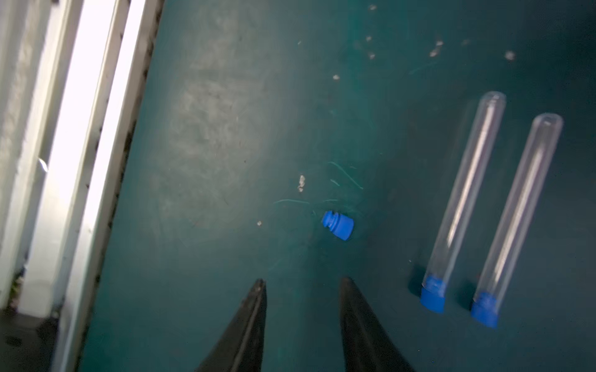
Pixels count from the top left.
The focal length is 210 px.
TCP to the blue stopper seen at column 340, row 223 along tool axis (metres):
0.065
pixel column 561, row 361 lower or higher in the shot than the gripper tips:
lower
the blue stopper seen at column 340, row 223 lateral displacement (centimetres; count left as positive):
-3.1
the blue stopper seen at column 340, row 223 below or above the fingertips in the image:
above
